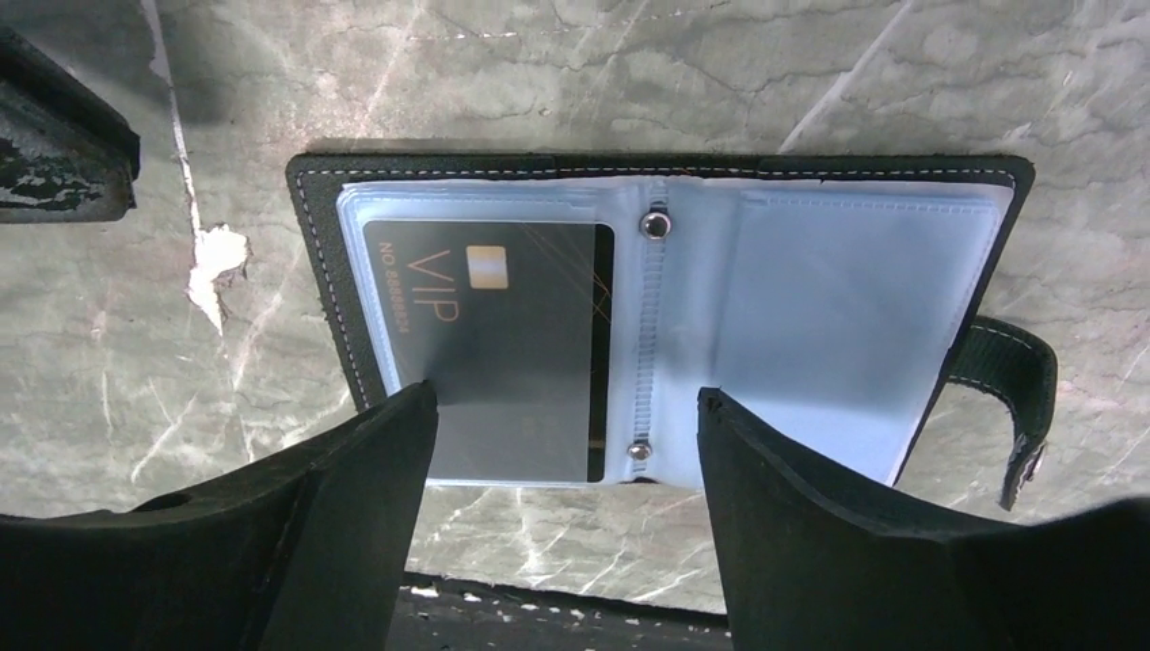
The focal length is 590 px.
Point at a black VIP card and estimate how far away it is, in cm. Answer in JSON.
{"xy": [492, 288], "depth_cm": 13.8}
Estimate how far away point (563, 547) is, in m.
0.21
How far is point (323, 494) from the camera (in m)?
0.09
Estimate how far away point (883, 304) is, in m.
0.14
